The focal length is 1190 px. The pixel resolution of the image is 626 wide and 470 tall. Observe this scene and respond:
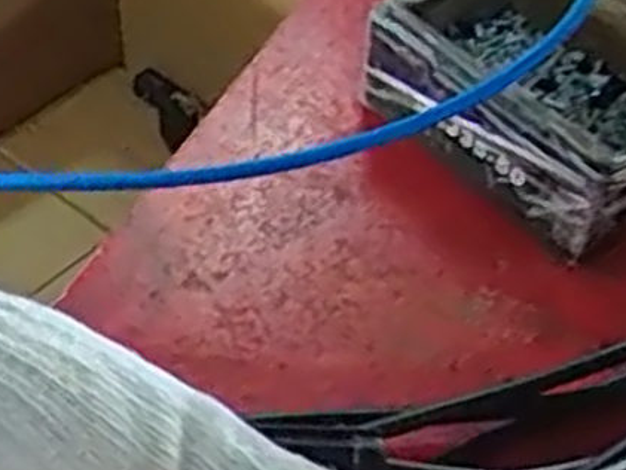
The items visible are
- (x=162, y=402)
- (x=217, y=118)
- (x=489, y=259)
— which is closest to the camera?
(x=162, y=402)

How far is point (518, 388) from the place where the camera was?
571 millimetres

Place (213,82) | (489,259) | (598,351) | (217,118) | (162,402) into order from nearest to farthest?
1. (162,402)
2. (598,351)
3. (489,259)
4. (217,118)
5. (213,82)

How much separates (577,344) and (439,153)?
14.5cm

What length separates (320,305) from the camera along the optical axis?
2.029 ft

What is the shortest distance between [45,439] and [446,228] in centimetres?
44.0

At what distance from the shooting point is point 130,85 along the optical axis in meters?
1.16

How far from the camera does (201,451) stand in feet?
0.79

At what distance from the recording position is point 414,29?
0.66 meters

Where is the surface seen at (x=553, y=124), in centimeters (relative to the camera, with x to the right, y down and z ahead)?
(11.8, -5.5, 60.7)

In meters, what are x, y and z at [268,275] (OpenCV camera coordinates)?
(-0.024, 0.022, 0.634)

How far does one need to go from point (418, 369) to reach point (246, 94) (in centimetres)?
21.7

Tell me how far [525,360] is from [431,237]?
89 mm

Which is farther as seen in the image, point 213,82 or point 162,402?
point 213,82

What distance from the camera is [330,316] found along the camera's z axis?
0.62 m

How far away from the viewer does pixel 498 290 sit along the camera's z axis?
0.62 metres

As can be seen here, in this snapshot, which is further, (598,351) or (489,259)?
(489,259)

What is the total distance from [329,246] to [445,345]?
0.09 metres

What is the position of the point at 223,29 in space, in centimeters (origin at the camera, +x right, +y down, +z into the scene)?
(-8.0, -18.4, 105.9)

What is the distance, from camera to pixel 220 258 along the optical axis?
2.085ft

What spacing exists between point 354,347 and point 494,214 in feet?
0.36

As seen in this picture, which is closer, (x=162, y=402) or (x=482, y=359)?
(x=162, y=402)

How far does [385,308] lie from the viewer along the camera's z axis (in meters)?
0.62
